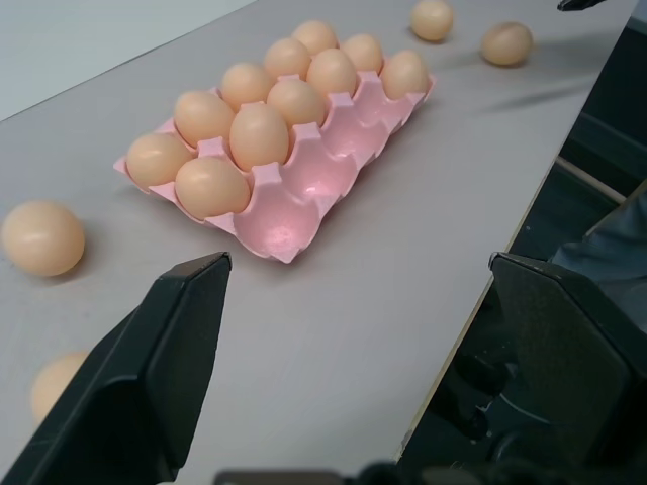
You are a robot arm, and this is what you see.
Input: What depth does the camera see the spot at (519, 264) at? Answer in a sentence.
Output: From where the picture was taken, the spot at (519, 264) is about 9 centimeters away.
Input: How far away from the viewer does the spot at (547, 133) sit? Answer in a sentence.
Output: The estimated depth of the spot at (547, 133) from the camera is 34 centimeters.
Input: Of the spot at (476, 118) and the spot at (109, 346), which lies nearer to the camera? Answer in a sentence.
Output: Between the spot at (476, 118) and the spot at (109, 346), the one more in the foreground is the spot at (109, 346).
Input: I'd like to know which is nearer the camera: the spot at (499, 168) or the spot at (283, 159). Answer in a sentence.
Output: Looking at the spot at (499, 168) and the spot at (283, 159), the camera sits closer to the spot at (283, 159).
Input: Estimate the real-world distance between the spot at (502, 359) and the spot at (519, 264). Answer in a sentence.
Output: The distance of the spot at (502, 359) from the spot at (519, 264) is about 58 centimeters.
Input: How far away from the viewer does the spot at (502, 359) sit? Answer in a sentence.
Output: The spot at (502, 359) lies at roughly 60 centimeters from the camera.
